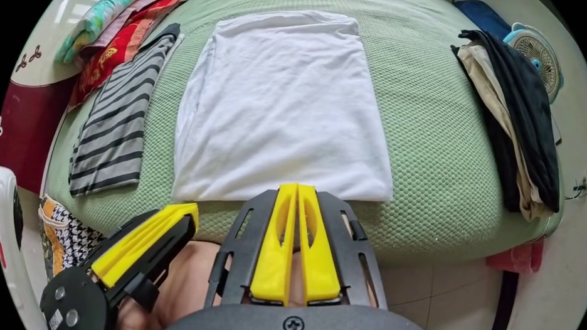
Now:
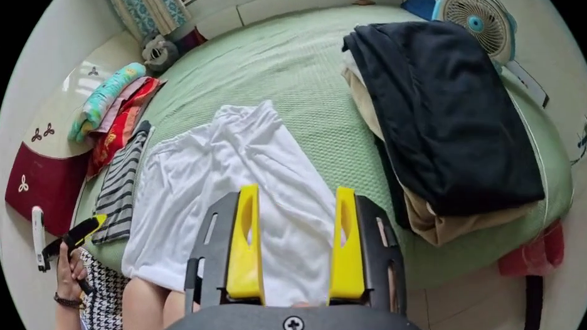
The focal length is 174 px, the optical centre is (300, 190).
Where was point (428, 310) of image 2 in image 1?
[432, 284]
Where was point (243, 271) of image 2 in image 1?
moved
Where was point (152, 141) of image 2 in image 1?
[182, 49]
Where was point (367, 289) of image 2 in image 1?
on the gripper
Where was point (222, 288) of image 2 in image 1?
on the gripper
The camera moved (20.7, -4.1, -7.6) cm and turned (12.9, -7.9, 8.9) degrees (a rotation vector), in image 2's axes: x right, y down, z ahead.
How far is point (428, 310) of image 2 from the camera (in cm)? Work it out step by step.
Match in image 1: (432, 284)
Lens distortion: too large to triangulate
Depth: about 43.9 cm
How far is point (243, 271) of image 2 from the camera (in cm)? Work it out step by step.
Match in image 1: it moved, so can't triangulate
Depth: about 6.5 cm
